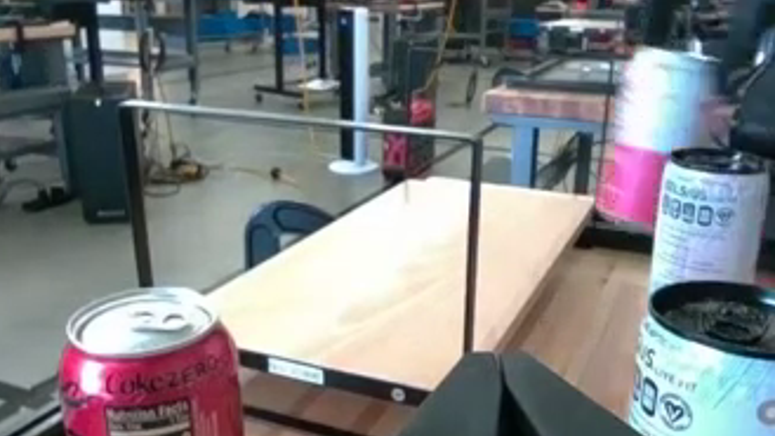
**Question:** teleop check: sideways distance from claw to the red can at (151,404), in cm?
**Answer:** 10.8 cm left.

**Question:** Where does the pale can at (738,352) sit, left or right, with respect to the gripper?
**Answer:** Right.

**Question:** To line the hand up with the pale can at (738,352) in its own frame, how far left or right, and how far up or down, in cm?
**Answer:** 7.3 cm right; 3.9 cm down.

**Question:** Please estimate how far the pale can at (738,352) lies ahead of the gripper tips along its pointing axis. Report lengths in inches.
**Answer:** Approximately 3.5 in.

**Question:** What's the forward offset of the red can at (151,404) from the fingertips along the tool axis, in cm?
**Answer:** Approximately 13.4 cm.

